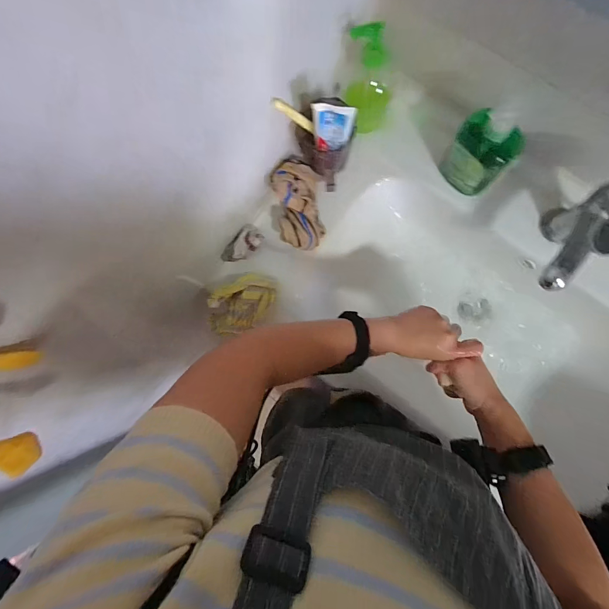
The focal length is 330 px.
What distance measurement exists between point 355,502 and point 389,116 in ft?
1.764

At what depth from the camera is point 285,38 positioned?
367mm

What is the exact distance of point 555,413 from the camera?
0.559 metres

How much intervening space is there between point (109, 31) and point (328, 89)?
1.144 ft

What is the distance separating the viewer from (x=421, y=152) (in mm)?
560

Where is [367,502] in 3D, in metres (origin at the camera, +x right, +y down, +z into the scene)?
(0.043, 0.136, 0.230)

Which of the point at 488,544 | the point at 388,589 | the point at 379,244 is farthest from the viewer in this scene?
the point at 379,244

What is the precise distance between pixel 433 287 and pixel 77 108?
1.945 feet

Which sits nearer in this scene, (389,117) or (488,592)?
(488,592)

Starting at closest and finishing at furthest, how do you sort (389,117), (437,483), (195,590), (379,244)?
(195,590)
(437,483)
(389,117)
(379,244)

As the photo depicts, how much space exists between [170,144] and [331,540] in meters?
0.346

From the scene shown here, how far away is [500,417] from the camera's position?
409mm

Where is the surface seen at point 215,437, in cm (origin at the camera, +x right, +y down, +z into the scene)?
(-6.8, 10.2, 25.6)

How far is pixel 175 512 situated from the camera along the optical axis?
210mm

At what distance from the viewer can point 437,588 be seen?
19.9cm

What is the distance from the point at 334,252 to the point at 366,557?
478mm

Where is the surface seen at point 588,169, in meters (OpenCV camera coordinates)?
(0.390, -0.186, 0.460)

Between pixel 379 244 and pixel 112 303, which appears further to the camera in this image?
pixel 379 244

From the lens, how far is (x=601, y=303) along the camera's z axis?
0.524 meters

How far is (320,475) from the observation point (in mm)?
236

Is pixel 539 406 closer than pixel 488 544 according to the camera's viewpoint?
No

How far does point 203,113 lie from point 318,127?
0.573ft

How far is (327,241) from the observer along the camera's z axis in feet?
1.960
